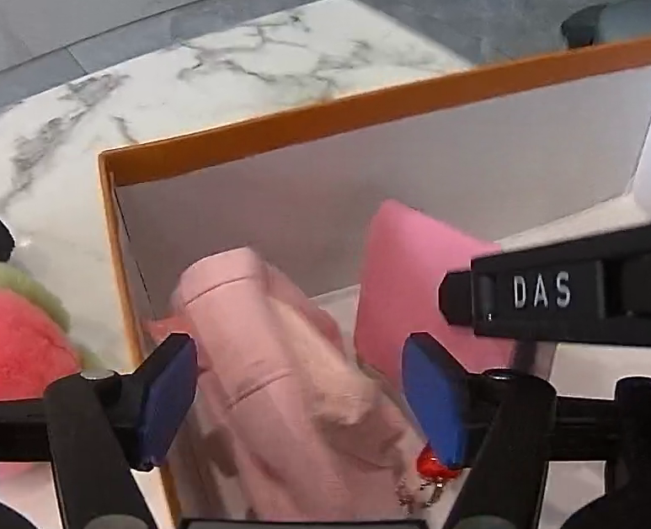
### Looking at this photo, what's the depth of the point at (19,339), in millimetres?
Close to 232 millimeters.

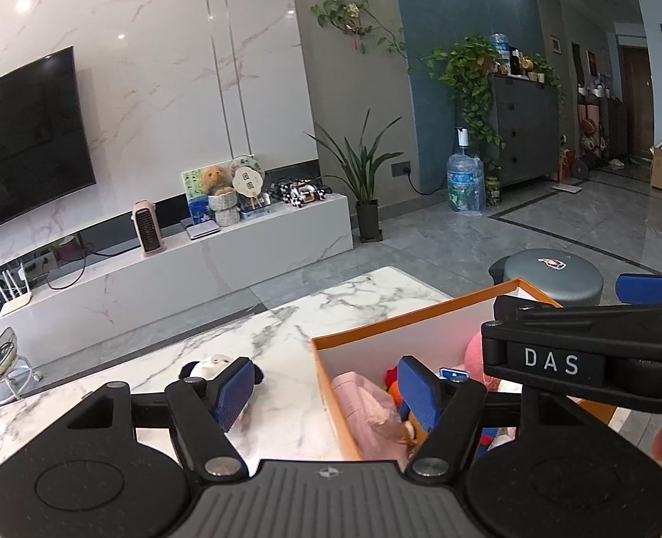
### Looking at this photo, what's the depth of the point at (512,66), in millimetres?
Close to 2456 millimeters.

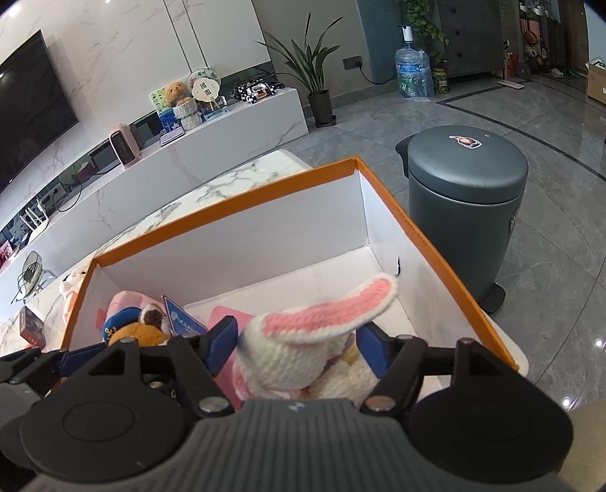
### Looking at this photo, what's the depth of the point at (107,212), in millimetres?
Close to 1336 millimeters.

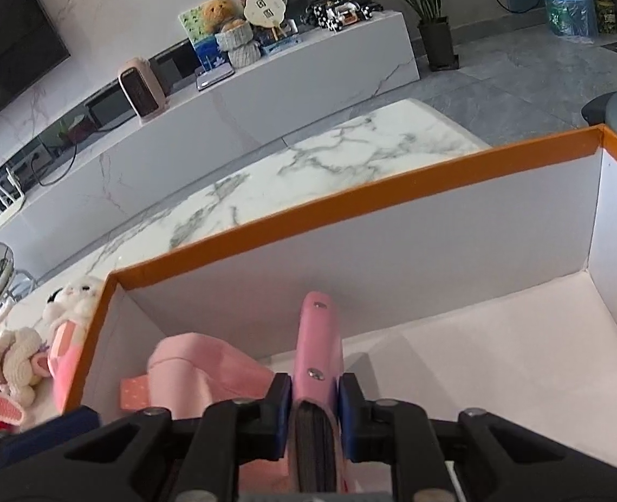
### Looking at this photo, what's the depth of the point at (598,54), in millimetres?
Close to 1331 millimeters.

